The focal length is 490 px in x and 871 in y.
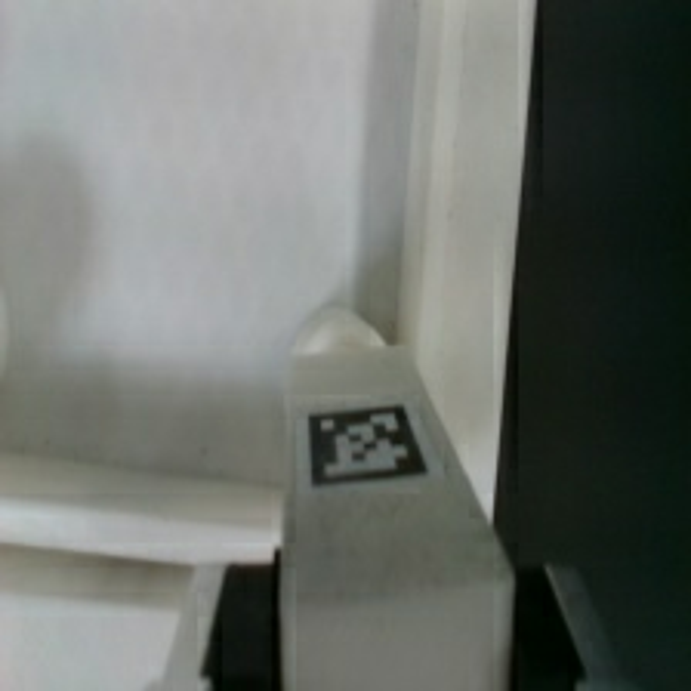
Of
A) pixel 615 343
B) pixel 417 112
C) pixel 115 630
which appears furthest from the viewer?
pixel 615 343

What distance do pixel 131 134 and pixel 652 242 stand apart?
0.181 m

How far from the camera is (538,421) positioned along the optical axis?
17.6 centimetres

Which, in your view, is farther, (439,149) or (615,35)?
(615,35)

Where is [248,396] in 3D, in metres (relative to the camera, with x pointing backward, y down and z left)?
(-0.159, 0.010, 0.033)

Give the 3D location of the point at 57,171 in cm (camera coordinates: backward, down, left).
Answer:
(-14.7, -2.9, 8.8)

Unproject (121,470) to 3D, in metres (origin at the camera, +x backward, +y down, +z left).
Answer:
(-0.154, 0.023, 0.072)

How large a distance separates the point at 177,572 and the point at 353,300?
0.071 meters

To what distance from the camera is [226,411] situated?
0.158 meters

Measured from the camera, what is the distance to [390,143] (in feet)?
0.531

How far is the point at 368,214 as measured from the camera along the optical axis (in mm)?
162

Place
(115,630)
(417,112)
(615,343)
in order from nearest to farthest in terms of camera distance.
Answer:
1. (115,630)
2. (417,112)
3. (615,343)

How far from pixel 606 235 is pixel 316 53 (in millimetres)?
110

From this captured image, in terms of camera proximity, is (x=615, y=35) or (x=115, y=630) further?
(x=615, y=35)

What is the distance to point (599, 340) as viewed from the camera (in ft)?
0.586

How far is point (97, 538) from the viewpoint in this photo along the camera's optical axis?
13.1 cm

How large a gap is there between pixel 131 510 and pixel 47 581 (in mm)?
24

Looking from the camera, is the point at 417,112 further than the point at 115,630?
Yes

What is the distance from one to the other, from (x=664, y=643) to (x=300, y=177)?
17.2cm

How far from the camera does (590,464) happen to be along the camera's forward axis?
0.181 m

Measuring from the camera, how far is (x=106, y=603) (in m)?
0.133

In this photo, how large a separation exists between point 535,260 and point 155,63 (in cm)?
13.1

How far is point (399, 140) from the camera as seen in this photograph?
0.532 feet
